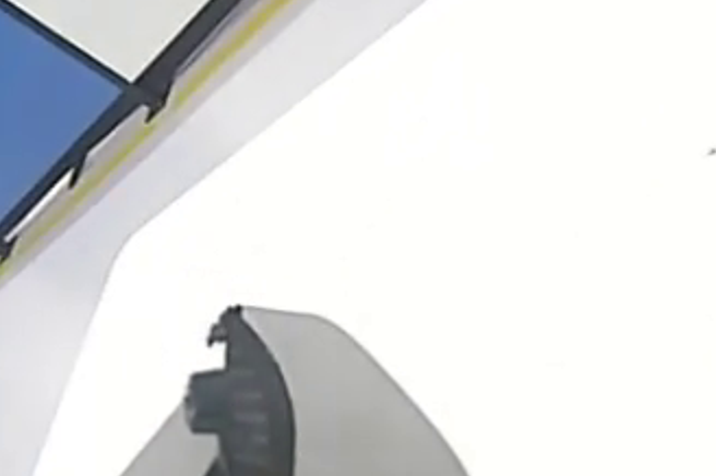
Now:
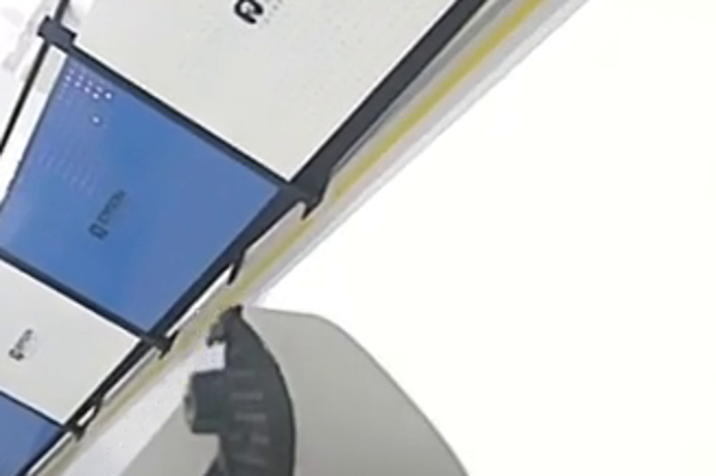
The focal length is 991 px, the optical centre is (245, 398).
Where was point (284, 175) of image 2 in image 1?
[127, 77]
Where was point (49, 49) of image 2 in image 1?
out of view
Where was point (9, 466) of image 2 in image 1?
out of view
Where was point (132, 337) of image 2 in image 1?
out of view
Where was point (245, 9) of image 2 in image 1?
out of view
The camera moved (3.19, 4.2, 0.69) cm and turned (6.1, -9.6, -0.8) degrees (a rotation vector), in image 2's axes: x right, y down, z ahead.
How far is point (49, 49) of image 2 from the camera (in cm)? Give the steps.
In image 1: out of view, so can't triangulate
Estimated depth ≈ 330.9 cm
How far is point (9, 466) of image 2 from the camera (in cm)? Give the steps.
In image 1: out of view, so can't triangulate
Estimated depth ≈ 590.6 cm
